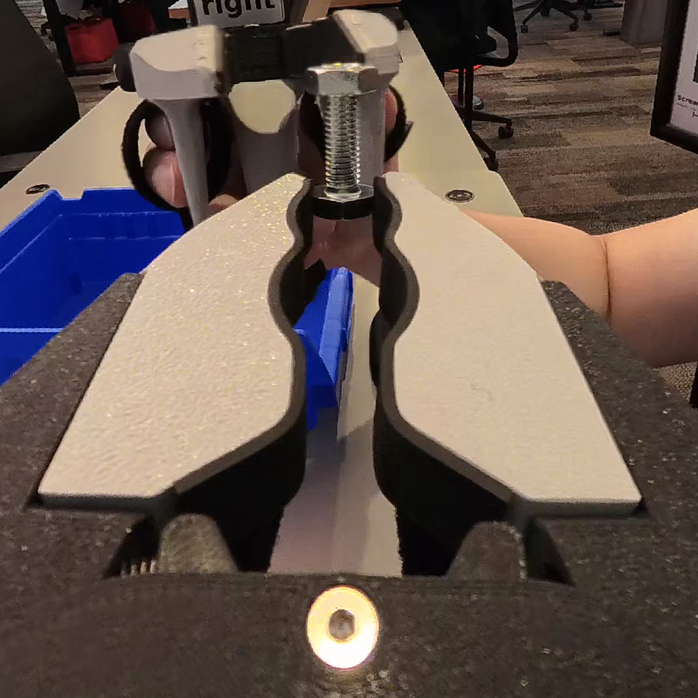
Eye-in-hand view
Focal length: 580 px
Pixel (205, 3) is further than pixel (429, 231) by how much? about 12.3cm
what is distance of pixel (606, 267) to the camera about 40.6cm
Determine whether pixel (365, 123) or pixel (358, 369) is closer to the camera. pixel (365, 123)
